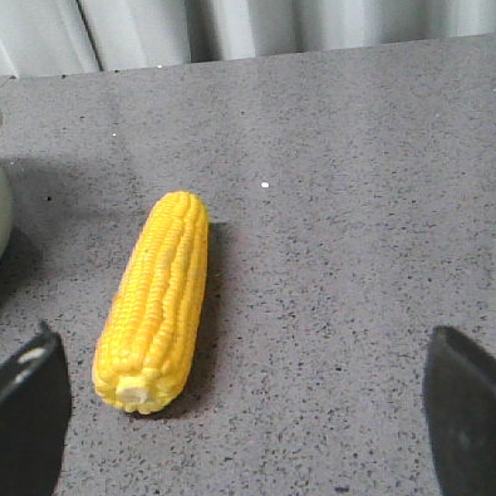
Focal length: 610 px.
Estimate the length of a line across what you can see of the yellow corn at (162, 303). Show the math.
Actual span ~ 4.6 cm
Endpoints: (119, 287), (198, 316)
Apparent span = sqrt((198 - 119)**2 + (316 - 287)**2) = 84 px
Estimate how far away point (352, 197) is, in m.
0.45
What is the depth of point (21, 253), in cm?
45.8
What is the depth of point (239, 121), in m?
0.57
